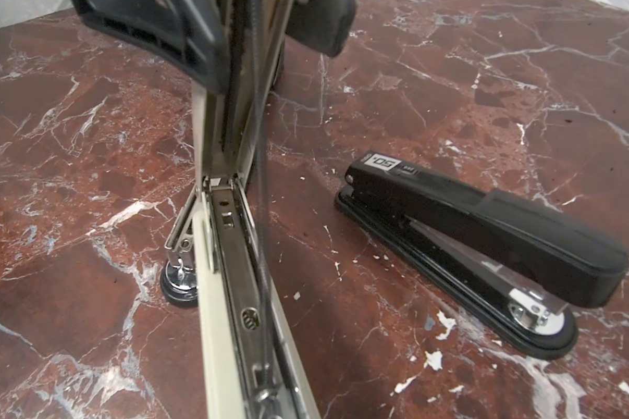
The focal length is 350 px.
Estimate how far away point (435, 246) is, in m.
0.22
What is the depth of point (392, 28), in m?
0.41
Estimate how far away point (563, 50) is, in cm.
36.9
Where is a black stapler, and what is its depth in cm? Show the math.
Position in the image: (513, 258)
Edge pixels: (441, 288), (507, 192)
Span in the image = √((507 − 441)² + (288 − 192)²) = 116 px
Actual span ≈ 6.2 cm
Distance from the camera = focal length × actual span ÷ span in the image = 350 × 6.2 ÷ 116 = 18.7 cm
